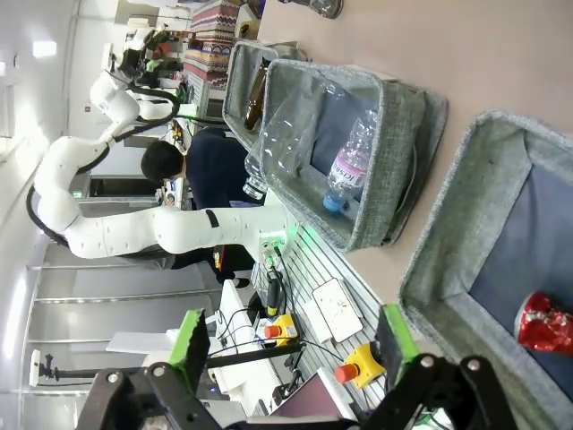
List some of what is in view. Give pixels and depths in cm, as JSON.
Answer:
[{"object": "red can", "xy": [546, 324], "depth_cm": 20.4}]

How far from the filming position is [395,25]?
0.403 m

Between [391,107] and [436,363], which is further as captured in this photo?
[391,107]

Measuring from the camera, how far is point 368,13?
0.449m

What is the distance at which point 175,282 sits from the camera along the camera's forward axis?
3.850 meters

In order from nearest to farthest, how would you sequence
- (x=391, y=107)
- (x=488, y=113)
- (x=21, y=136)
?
1. (x=488, y=113)
2. (x=391, y=107)
3. (x=21, y=136)

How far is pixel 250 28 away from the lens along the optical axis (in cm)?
219.2

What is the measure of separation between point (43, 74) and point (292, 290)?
158.81 inches

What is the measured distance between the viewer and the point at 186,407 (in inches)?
3.05

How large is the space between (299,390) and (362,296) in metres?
0.319

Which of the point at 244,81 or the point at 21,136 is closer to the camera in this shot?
the point at 244,81

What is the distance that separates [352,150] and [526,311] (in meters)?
0.311

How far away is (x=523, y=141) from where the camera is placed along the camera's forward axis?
0.243m

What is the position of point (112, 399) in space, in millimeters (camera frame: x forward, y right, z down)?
(77, -52, 53)

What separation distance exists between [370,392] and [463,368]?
2.199 ft

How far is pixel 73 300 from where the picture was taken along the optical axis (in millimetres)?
2984

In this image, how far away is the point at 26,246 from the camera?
9.532 ft

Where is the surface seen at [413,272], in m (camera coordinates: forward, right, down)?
(0.309, 0.127, 0.052)
